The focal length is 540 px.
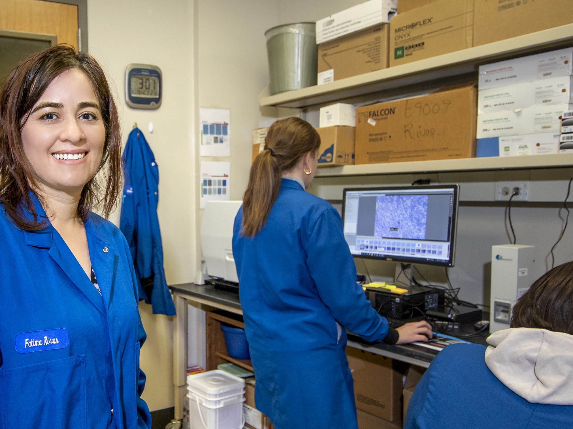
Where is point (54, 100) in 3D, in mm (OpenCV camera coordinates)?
(-423, -207, 955)

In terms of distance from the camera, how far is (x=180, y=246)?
10.1 ft

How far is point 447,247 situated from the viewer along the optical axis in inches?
86.1

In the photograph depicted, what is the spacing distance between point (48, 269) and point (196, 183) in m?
2.21

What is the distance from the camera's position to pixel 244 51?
3.27 metres

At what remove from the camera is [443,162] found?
2.14 metres

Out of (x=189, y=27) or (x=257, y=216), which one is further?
(x=189, y=27)

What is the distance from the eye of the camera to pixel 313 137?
187 centimetres

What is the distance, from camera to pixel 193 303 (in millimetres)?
2995

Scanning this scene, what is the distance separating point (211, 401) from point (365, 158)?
1.34 meters

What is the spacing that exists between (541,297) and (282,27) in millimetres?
2217

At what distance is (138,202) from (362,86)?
1.28 m

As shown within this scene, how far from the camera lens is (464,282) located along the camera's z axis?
2.46m

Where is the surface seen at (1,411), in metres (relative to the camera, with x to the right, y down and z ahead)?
(-0.46, 0.32, 0.82)

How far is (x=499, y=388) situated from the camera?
37.7 inches

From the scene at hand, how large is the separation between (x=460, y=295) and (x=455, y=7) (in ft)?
3.97

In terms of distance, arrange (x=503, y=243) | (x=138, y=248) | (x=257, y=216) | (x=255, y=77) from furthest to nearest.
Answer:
(x=255, y=77), (x=138, y=248), (x=503, y=243), (x=257, y=216)

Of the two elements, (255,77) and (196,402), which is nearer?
(196,402)

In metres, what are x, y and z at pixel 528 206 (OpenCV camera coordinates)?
(0.96, -0.03, 2.24)

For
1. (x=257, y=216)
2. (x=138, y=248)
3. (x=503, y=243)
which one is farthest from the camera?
(x=138, y=248)

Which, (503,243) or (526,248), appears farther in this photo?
(503,243)

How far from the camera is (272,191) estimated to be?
1783mm

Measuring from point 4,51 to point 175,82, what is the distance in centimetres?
89
